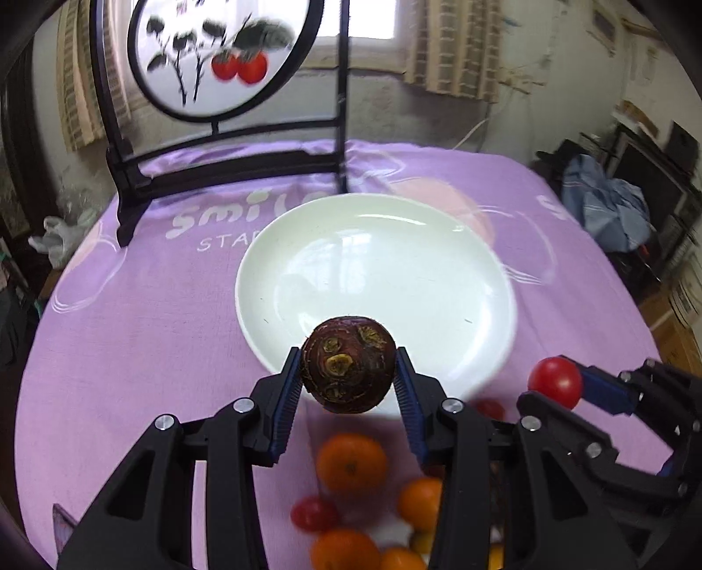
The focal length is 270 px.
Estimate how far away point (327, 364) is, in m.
0.105
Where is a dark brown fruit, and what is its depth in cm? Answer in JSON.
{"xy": [349, 353], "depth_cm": 10.6}
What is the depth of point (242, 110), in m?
0.256
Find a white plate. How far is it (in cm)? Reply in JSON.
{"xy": [391, 260], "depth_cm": 28.3}
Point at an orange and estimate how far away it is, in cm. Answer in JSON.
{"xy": [352, 461], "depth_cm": 13.6}
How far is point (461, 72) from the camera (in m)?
0.563
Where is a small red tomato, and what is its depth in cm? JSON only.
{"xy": [315, 513], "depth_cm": 12.3}
